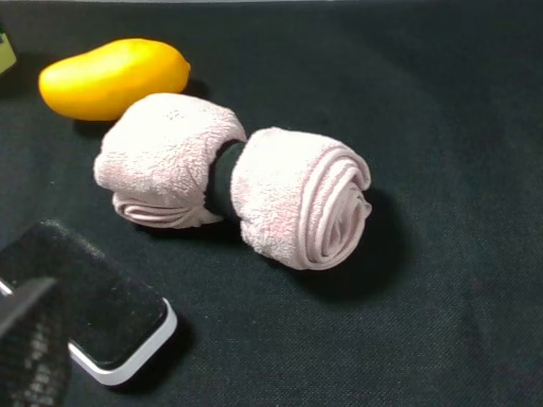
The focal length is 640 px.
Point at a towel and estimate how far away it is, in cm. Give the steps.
Location: (156, 157)
Edge pixels: (147, 225), (187, 95)
Size in pixels = √((187 - 147)² + (225 - 95)²) = 136 px
Real size ≈ 9.6 cm
Depth = focal length · real size / size in pixels = 640 · 9.6 / 136 = 45.2 cm
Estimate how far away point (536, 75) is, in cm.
56.2
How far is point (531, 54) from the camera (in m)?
0.58
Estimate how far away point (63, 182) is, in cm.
50.4
